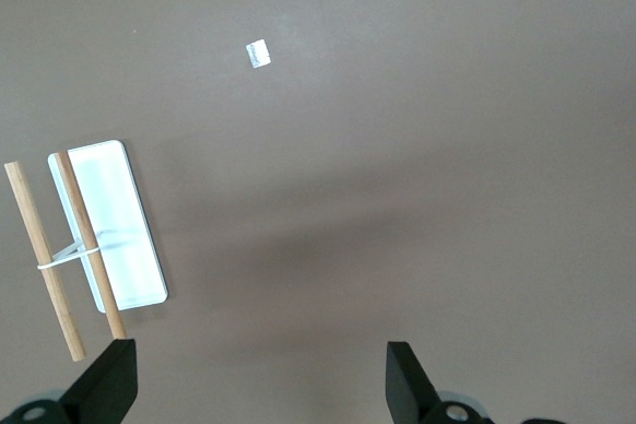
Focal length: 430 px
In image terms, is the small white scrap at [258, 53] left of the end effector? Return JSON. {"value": true}
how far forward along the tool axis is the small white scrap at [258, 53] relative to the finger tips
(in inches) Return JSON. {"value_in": 15.5}
